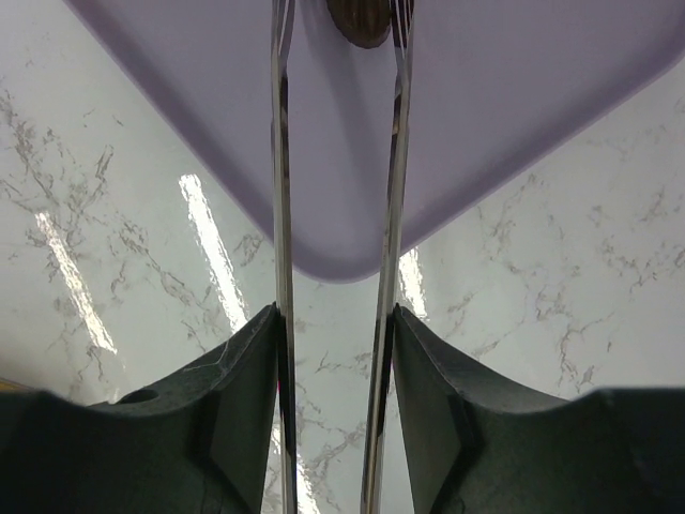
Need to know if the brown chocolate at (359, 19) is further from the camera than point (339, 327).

no

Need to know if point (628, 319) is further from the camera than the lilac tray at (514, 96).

yes

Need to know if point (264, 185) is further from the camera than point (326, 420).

no

